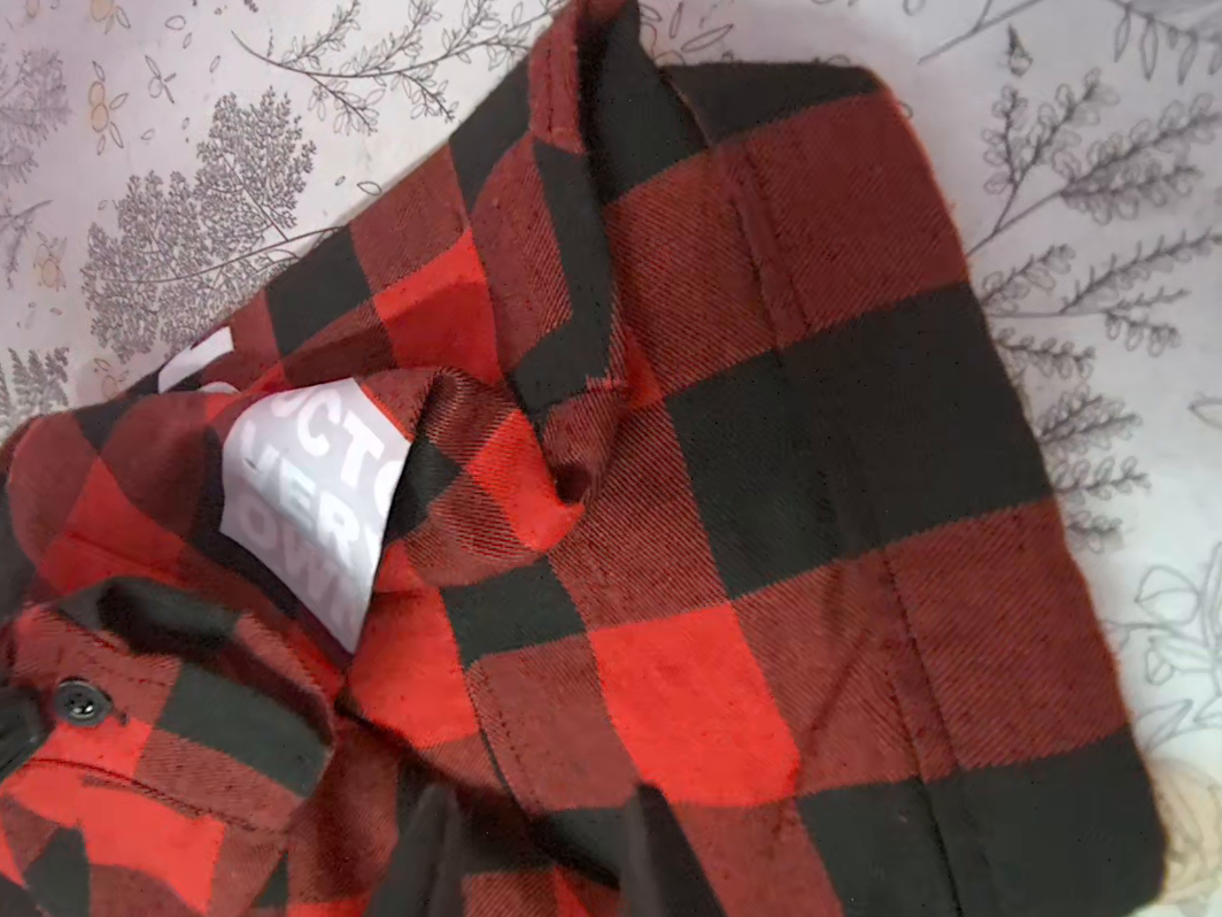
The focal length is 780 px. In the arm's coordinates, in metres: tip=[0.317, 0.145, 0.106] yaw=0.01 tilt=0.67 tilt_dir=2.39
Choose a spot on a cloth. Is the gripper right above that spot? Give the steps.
Cloth: pixel (734, 586)
Spot straight below the gripper: (723, 640)
Gap right in the image ≈ 0.002 m
Gap up in the image ≈ 0.012 m
Image right, in the arm's axes = (cos(yaw), sin(yaw)) = (cos(0.01), sin(0.01)) = (1.000, 0.010)
Image up, in the arm's axes = (-sin(yaw), cos(yaw)) = (-0.010, 1.000)
Move = gap right · image right + gap up · image up = 0.002 · (1.000, 0.010) + 0.012 · (-0.010, 1.000) = (0.002, 0.012) m
Goal = tip + move = (0.317, 0.145) + (0.002, 0.012) = (0.319, 0.157) m
Distance to move = √(0.002² + 0.012²) = 0.012 m
Lined up (within 0.02 m)? 0.012 < 0.02, so yes
